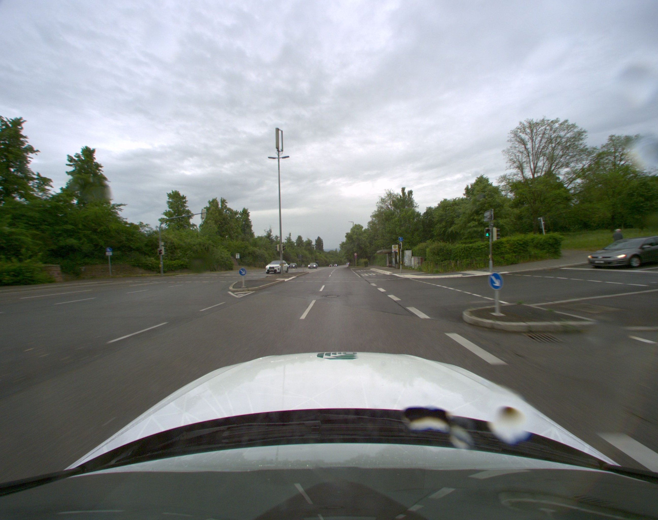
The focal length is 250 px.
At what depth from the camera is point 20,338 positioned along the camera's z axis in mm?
5057

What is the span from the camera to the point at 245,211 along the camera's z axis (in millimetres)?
79944

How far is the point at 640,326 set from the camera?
4875 millimetres

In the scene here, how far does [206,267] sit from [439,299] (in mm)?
33334

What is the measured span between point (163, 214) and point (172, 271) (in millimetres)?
28792

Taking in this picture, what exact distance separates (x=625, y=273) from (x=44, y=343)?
64.5 ft

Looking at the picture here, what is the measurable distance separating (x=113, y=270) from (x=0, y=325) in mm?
22739

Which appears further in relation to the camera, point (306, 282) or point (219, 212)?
point (219, 212)

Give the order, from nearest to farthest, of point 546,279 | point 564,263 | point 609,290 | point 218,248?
1. point 609,290
2. point 546,279
3. point 564,263
4. point 218,248

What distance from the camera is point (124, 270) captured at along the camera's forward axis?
25.6 metres

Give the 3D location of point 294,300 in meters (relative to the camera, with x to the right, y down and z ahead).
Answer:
(-1.50, 1.60, 9.54)

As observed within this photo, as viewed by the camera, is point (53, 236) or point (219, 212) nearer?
point (53, 236)

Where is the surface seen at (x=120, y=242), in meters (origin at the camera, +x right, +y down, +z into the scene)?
(-23.34, -1.75, 26.96)

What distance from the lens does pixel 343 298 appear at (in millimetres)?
9964

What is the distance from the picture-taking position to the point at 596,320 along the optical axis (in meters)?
5.43

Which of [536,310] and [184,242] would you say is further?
[184,242]

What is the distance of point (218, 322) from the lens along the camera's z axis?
632cm

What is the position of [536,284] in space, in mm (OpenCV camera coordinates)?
(8715, 1083, 10559)

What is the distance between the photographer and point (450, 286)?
39.3ft

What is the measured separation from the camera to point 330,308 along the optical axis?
26.5ft

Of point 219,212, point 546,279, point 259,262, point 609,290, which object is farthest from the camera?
point 259,262

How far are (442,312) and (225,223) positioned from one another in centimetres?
4686

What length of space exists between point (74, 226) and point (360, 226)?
47420mm
